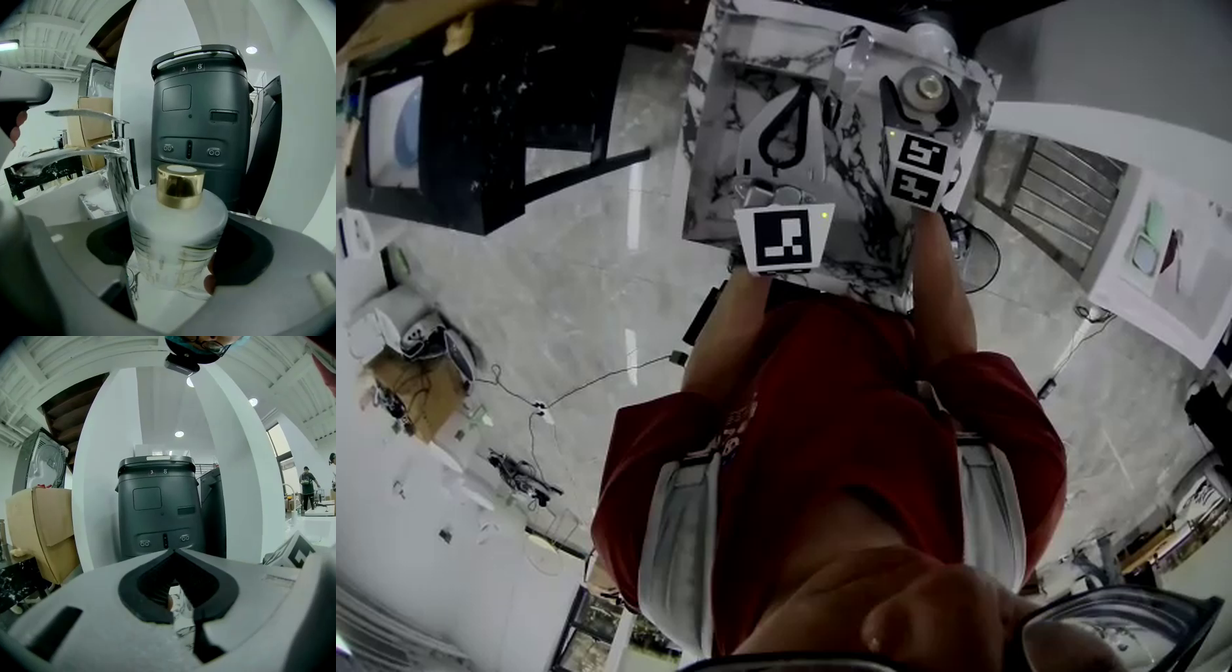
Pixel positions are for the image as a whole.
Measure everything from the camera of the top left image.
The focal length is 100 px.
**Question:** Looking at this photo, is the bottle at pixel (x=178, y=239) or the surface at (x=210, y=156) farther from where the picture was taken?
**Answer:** Farther: the surface at (x=210, y=156)

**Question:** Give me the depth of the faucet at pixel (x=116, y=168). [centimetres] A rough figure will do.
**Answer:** It's 12 centimetres away.

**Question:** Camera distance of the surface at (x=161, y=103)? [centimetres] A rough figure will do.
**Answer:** I'd estimate 47 centimetres.

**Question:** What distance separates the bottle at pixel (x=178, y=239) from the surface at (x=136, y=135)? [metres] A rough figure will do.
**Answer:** I get 0.72 metres.

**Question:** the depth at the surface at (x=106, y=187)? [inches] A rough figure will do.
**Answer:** Its depth is about 11 inches.

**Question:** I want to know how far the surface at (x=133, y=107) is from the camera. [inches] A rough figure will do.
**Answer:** Depth: 23 inches.

